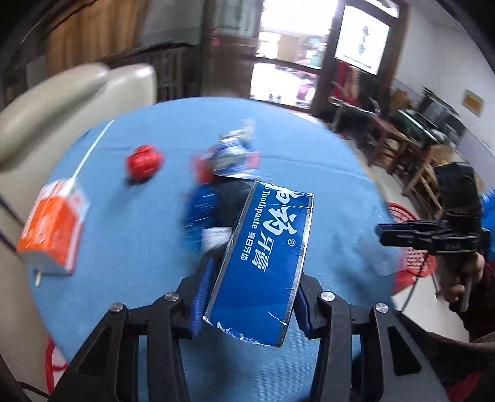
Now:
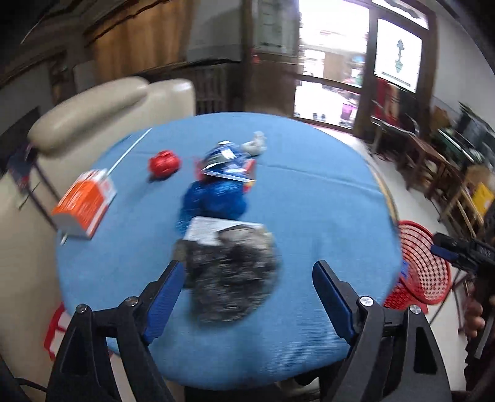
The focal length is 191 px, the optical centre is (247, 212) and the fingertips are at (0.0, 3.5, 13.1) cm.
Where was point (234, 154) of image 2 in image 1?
[242, 149]
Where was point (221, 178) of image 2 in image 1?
[235, 178]
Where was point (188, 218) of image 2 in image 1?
[198, 231]
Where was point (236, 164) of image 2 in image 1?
[246, 161]
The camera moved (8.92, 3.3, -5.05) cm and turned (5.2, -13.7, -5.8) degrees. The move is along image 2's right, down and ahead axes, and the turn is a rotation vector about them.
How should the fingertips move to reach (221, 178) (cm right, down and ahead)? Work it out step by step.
Same point in image 1: (235, 178)
Lens distortion: small
With the camera's turn undone = (235, 178) rotated by (-5.2, 13.7, 5.8) degrees = (284, 197)
Shift in x = 284 − 221 = 63 px
Pixels from centre = 284 − 247 = 37 px
Depth = (focal length × move right − pixels from centre × move ahead) / shift = (191 × 8.92 − 37 × (-5.05)) / 63 = (1703.72 − (-186.85)) / 63 = 1890.57 / 63 = 30.0 cm
Right of the camera = (x − centre x) × depth / focal length = (221 − 247) × 30.0 / 191 = -4.1 cm
Down from the camera = (y − centre y) × depth / focal length = (178 − 212) × 30.0 / 191 = -5.3 cm
Offset = (right, down, depth) − fingertips = (-4.1, -5.3, 30.0) − (0.0, 3.5, 13.1) = (-4.1, -8.8, 16.9) cm
Between the fingers? no
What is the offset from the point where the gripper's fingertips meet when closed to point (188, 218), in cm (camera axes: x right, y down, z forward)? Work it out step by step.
Same point in image 1: (198, 231)
Lens distortion: small
With the camera's turn undone = (198, 231) rotated by (-5.2, 13.7, 5.8) degrees = (242, 245)
Shift in x = 242 − 188 = 54 px
Pixels from centre = 242 − 247 = -5 px
Depth = (focal length × move right − pixels from centre × move ahead) / shift = (191 × 8.92 − (-5) × (-5.05)) / 54 = (1703.72 − 25.25) / 54 = 1678.47 / 54 = 31.1 cm
Right of the camera ≈ -10.0 cm
Down from the camera ≈ 1.1 cm
Offset = (right, down, depth) − fingertips = (-10.0, 1.1, 31.1) − (0.0, 3.5, 13.1) = (-10.0, -2.4, 18.0) cm
Between the fingers? no
